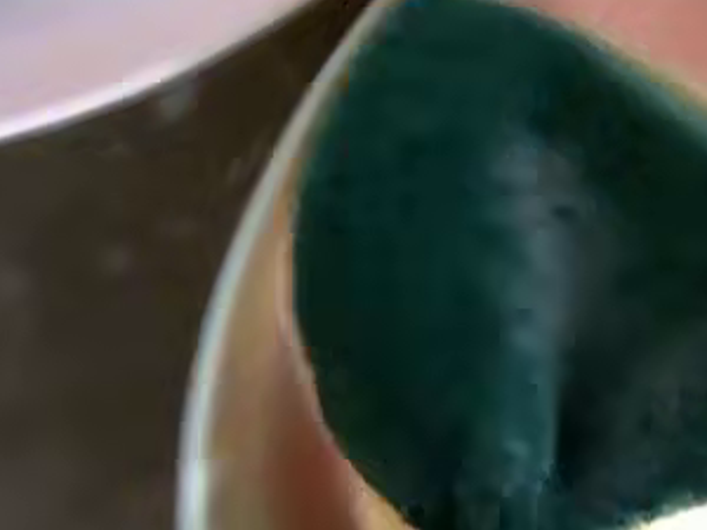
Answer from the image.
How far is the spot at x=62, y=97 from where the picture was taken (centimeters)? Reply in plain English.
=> The spot at x=62, y=97 lies at roughly 9.6 cm from the camera.
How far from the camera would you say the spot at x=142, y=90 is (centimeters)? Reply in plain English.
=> Relative to the camera, the spot at x=142, y=90 sits at a depth of 9.7 cm.
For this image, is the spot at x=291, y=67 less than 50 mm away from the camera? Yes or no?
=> No.
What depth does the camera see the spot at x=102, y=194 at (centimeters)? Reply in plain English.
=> Relative to the camera, the spot at x=102, y=194 sits at a depth of 9.9 cm.
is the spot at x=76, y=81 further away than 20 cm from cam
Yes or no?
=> No.
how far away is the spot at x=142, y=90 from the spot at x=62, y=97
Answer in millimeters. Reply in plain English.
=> Measured point to point, the spot at x=62, y=97 and the spot at x=142, y=90 are 9 mm apart.
